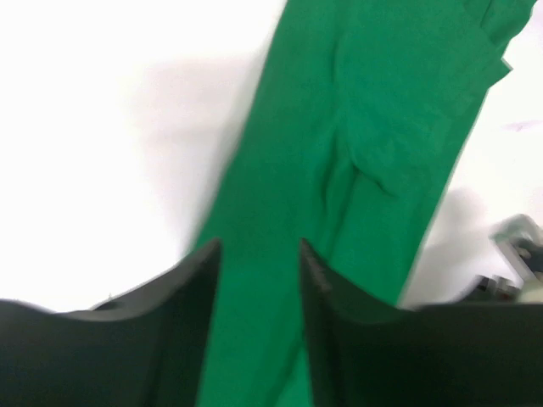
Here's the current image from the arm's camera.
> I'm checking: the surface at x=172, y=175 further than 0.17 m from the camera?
Yes
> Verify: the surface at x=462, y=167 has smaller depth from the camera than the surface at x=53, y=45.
No
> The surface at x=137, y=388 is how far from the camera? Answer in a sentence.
The camera's distance to the surface at x=137, y=388 comes out to 0.073 m.
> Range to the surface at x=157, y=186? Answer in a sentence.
Relative to the camera, the surface at x=157, y=186 sits at a depth of 0.225 m.
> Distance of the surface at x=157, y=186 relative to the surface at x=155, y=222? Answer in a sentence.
distance from the surface at x=155, y=222 to the surface at x=157, y=186 is roughly 0.026 m
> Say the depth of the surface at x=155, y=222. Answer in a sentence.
The distance from the camera to the surface at x=155, y=222 is 0.230 m.
